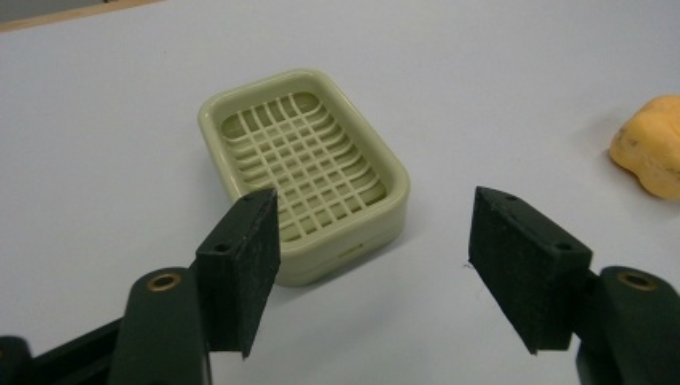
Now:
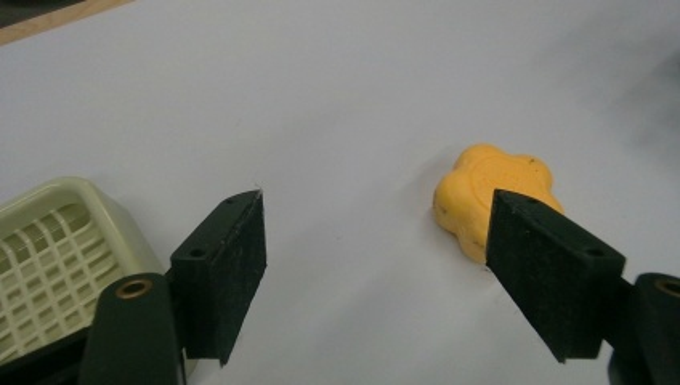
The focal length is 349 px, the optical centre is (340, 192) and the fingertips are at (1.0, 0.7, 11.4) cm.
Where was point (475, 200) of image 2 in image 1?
[673, 132]
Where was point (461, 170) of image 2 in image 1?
[655, 110]
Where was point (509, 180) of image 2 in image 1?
out of view
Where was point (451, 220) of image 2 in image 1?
[640, 152]
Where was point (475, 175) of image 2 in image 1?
[672, 113]
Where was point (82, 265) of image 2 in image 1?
[314, 137]
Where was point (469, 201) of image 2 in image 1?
[666, 132]
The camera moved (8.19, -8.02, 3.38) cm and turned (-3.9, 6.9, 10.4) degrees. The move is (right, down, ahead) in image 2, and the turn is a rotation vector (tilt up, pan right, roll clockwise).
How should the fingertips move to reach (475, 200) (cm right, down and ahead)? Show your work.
Same point in image 1: (673, 132)
Lens distortion: small
Corrected for the turn = (673, 132) rotated by (3.9, -6.9, -10.4) degrees = (590, 63)
Shift in y = 63 − 200 = -137 px
Pixels from centre = 63 − 192 = -129 px
Depth = (focal length × move down − pixels from centre × move ahead) / shift = (349 × (-8.02) − (-129) × 3.38) / (-137) = (-2798.98 − (-436.02)) / (-137) = -2362.96 / (-137) = 17.2 cm
Right of the camera = (x − centre x) × depth / focal length = (475 − 340) × 17.2 / 349 = 6.7 cm
Down from the camera = (y − centre y) × depth / focal length = (200 − 192) × 17.2 / 349 = 0.4 cm
From the fingertips = (right, down, depth) − fingertips = (6.7, 0.4, 17.2) − (1.0, 0.7, 11.4) = (5.7, -0.3, 5.8) cm
Between the fingers? no
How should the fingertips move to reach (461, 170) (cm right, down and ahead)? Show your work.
Same point in image 1: (655, 110)
Lens distortion: small
Corrected for the turn = (655, 110) rotated by (3.9, -6.9, -10.4) degrees = (572, 45)
Shift in y = 45 − 170 = -125 px
Pixels from centre = 45 − 192 = -147 px
Depth = (focal length × move down − pixels from centre × move ahead) / shift = (349 × (-8.02) − (-147) × 3.38) / (-125) = (-2798.98 − (-496.86)) / (-125) = -2302.12 / (-125) = 18.4 cm
Right of the camera = (x − centre x) × depth / focal length = (461 − 340) × 18.4 / 349 = 6.4 cm
Down from the camera = (y − centre y) × depth / focal length = (170 − 192) × 18.4 / 349 = -1.2 cm
From the fingertips = (right, down, depth) − fingertips = (6.4, -1.2, 18.4) − (1.0, 0.7, 11.4) = (5.4, -1.9, 7.0) cm
Between the fingers? no
